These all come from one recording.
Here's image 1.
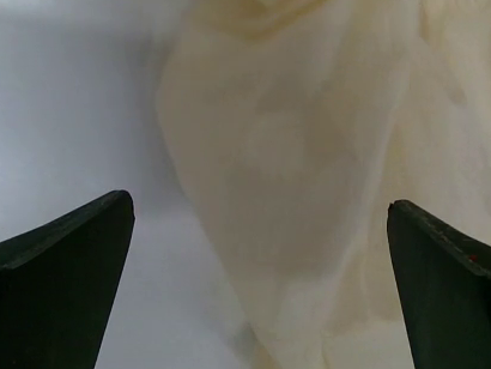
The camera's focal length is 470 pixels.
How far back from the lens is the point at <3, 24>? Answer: 190 millimetres from the camera.
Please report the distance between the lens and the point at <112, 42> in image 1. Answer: It's 205 millimetres away.
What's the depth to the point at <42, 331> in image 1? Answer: It's 100 millimetres away.
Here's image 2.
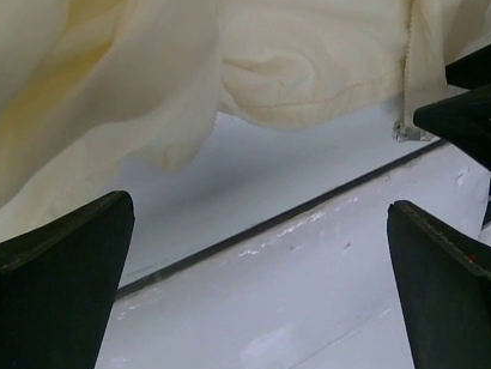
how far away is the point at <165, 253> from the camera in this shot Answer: 294 millimetres or so.
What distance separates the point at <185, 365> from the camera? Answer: 335 millimetres from the camera.
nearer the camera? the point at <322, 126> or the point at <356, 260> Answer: Should be the point at <322, 126>.
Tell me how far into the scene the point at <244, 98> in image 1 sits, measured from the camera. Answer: That's 230 millimetres.
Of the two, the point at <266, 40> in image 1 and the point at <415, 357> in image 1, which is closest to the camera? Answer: The point at <415, 357> in image 1 is the nearer one.
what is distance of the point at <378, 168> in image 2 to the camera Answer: The depth is 356 millimetres.
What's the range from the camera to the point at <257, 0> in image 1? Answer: I'd estimate 215 millimetres.
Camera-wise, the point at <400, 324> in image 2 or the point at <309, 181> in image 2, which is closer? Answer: I'd say the point at <309, 181> in image 2.
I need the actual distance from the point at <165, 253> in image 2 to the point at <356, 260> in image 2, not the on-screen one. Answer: Approximately 163 millimetres.
